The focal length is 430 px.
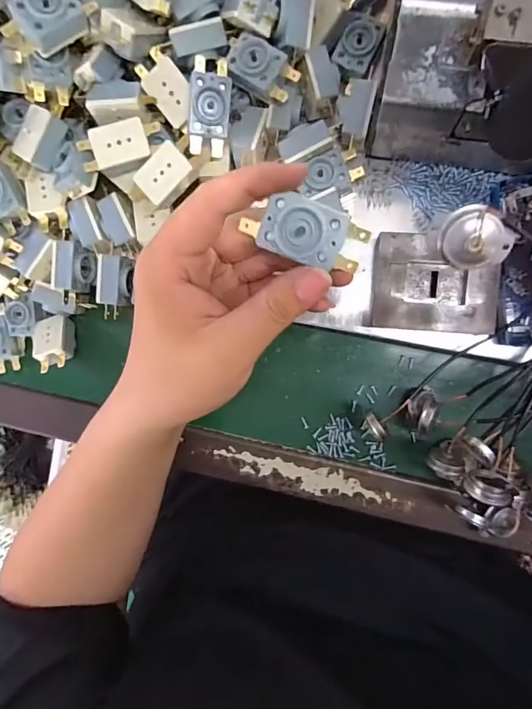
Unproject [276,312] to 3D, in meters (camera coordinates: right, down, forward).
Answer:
(0.005, -0.019, 0.198)

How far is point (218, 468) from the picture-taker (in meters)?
0.362

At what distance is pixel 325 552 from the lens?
0.369 m

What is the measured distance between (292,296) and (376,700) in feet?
0.845

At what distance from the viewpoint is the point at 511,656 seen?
26.7 cm

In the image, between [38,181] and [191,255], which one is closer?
[191,255]

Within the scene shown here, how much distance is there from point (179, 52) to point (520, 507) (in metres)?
0.396

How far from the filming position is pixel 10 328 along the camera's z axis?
374mm

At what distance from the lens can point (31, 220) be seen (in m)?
0.329

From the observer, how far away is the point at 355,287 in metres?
0.320

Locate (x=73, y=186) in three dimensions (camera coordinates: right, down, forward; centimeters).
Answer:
(-13.5, -11.8, 30.3)

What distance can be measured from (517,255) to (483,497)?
166mm

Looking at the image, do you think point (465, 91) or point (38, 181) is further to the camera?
point (38, 181)

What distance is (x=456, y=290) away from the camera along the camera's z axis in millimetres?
292

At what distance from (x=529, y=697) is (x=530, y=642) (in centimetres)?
2.9

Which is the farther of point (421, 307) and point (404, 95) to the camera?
point (421, 307)

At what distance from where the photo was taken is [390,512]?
0.345 metres

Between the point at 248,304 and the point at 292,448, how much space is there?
7.30 inches

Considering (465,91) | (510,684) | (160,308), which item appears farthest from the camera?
(510,684)

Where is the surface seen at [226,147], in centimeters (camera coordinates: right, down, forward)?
(-2.8, -14.5, 30.4)

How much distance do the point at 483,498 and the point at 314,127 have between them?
26.3 cm

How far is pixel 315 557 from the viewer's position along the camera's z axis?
14.50 inches

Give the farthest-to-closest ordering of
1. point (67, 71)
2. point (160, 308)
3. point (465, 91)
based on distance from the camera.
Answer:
1. point (67, 71)
2. point (465, 91)
3. point (160, 308)
